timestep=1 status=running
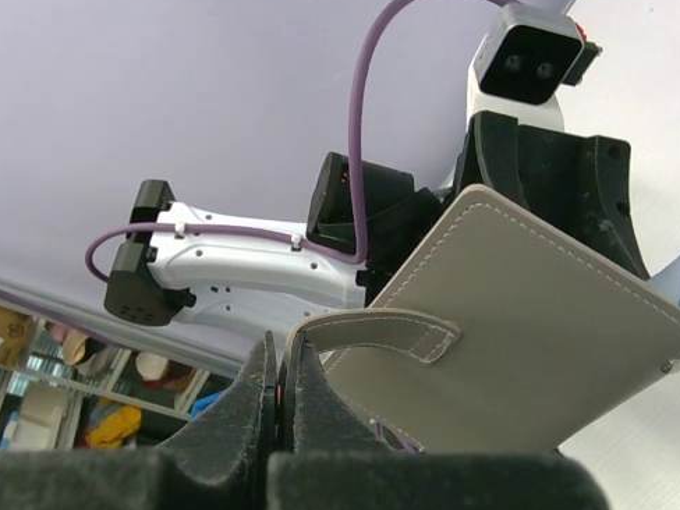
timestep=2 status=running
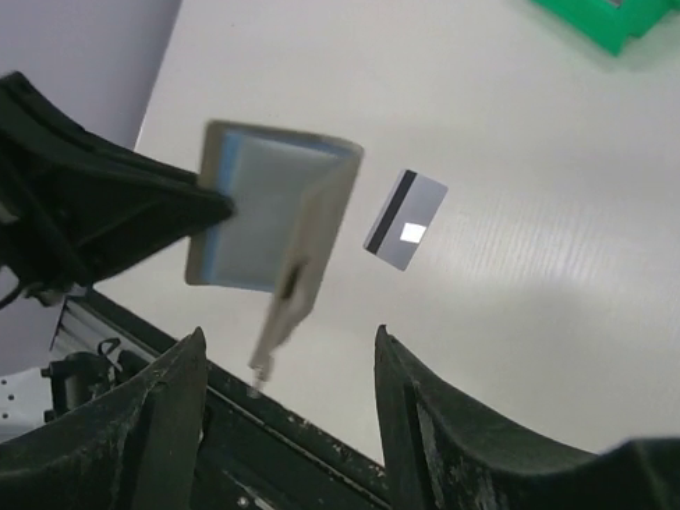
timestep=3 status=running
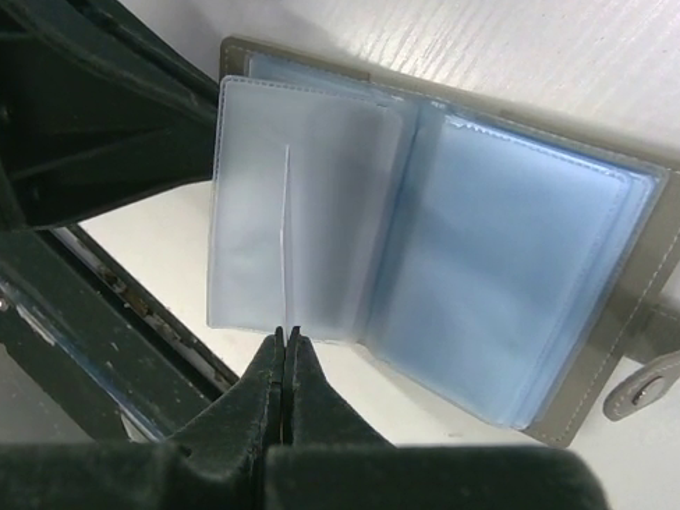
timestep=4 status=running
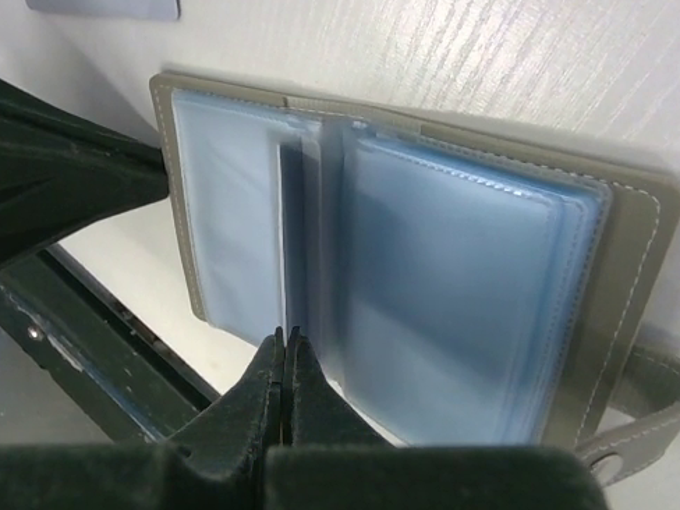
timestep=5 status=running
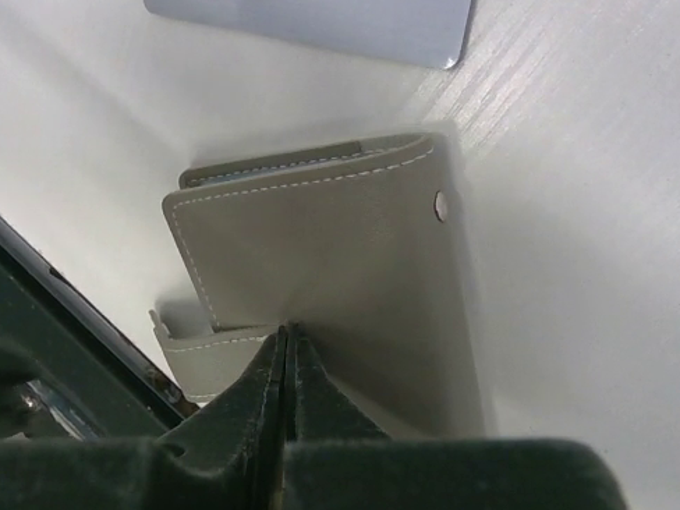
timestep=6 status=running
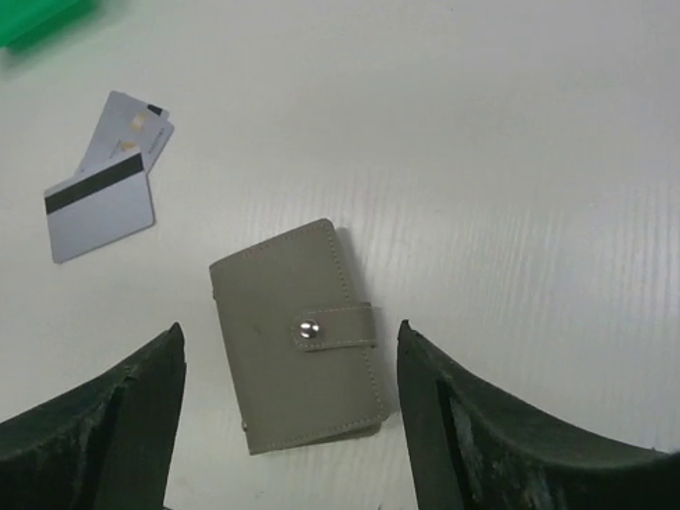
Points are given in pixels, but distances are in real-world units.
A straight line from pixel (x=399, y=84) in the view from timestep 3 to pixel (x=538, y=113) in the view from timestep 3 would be 1.7 inches long.
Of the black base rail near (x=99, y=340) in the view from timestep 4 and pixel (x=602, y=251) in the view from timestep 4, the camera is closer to pixel (x=602, y=251) in the view from timestep 4.
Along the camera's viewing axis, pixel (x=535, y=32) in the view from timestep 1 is 11.1 inches out.
